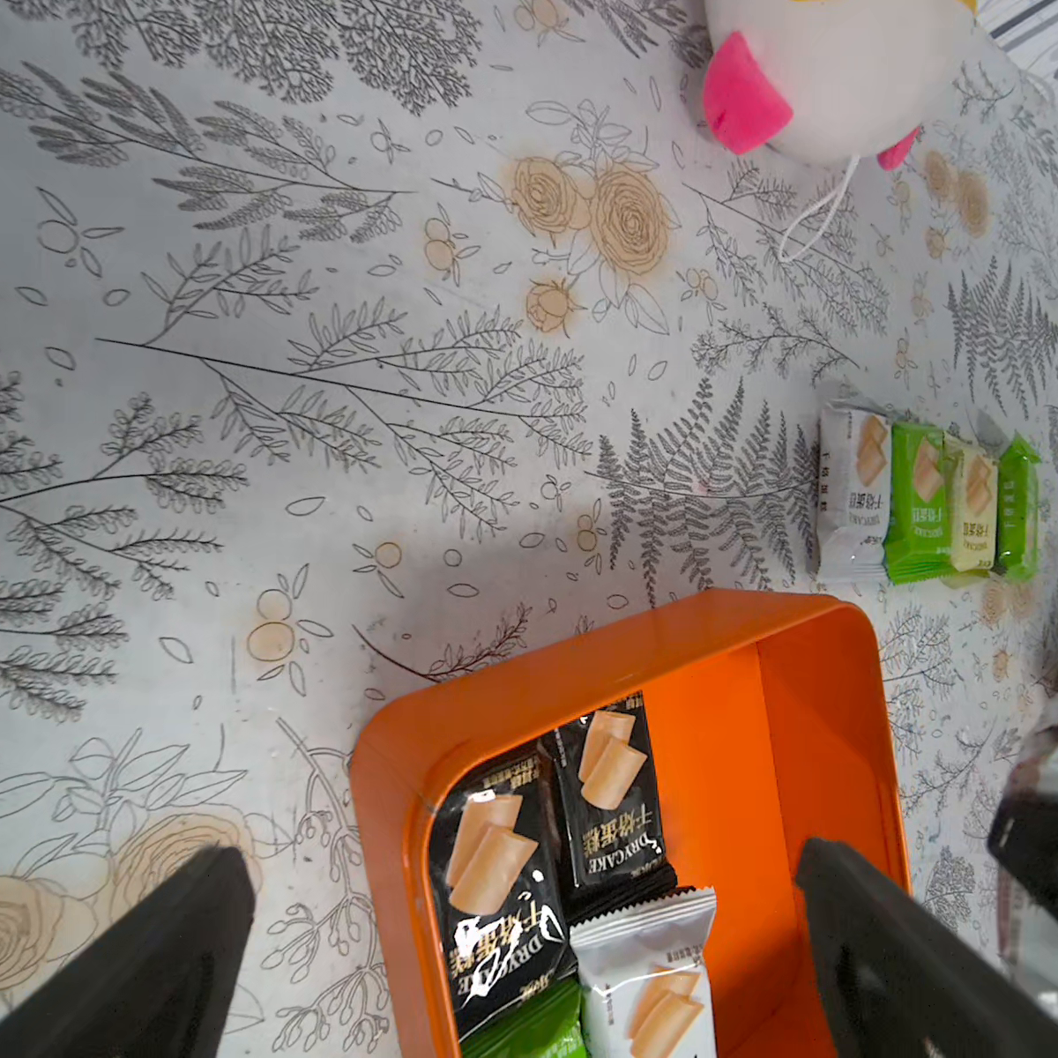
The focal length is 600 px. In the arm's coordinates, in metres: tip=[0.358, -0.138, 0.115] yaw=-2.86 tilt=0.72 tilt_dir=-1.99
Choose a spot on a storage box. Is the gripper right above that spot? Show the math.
Storage box: at (757, 677)
Where the gripper would land: (389, 760)
Gap right in the picture ≈ 0.183 m
Gap up in the picture ≈ -0.001 m
Picture right, in the arm's axes = (cos(yaw), sin(yaw)) = (cos(-2.86), sin(-2.86)) = (-0.961, -0.278)
Picture up, in the arm's axes = (-sin(yaw), cos(yaw)) = (0.278, -0.961)
Move = gap right × picture right + gap up × picture up = 0.183 × (-0.961, -0.278) + (-0.001) × (0.278, -0.961) = (-0.176, -0.050) m
Target = tip + move = (0.358, -0.138) + (-0.176, -0.050) = (0.182, -0.188) m
Distance to move = √((-0.176)² + (-0.050)²) = 0.183 m
Lined up (within 0.02 m)? 0.183 ≥ 0.02, so no
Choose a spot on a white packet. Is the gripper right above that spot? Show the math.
White packet: at (639, 945)
Where the gripper would land: (389, 760)
Gap right in the picture ≈ 0.088 m
Gap up in the picture ≈ -0.071 m
Picture right, in the arm's axes = (cos(yaw), sin(yaw)) = (cos(-2.86), sin(-2.86)) = (-0.961, -0.278)
Picture up, in the arm's axes = (-sin(yaw), cos(yaw)) = (0.278, -0.961)
Move = gap right × picture right + gap up × picture up = 0.088 × (-0.961, -0.278) + (-0.071) × (0.278, -0.961) = (-0.104, 0.044) m
Target = tip + move = (0.358, -0.138) + (-0.104, 0.044) = (0.254, -0.094) m
Distance to move = √((-0.104)² + 0.044²) = 0.113 m
Lined up (within 0.02 m)? 0.113 ≥ 0.02, so no
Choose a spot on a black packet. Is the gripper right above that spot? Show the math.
Black packet: at (504, 953)
Where the gripper would land: (389, 760)
Gap right in the picture ≈ 0.037 m
Gap up in the picture ≈ -0.059 m
Picture right, in the arm's axes = (cos(yaw), sin(yaw)) = (cos(-2.86), sin(-2.86)) = (-0.961, -0.278)
Picture up, in the arm's axes = (-sin(yaw), cos(yaw)) = (0.278, -0.961)
Move = gap right × picture right + gap up × picture up = 0.037 × (-0.961, -0.278) + (-0.059) × (0.278, -0.961) = (-0.052, 0.046) m
Target = tip + move = (0.358, -0.138) + (-0.052, 0.046) = (0.306, -0.092) m
Distance to move = √((-0.052)² + 0.046²) = 0.069 m
Lined up (within 0.02 m)? 0.069 ≥ 0.02, so no
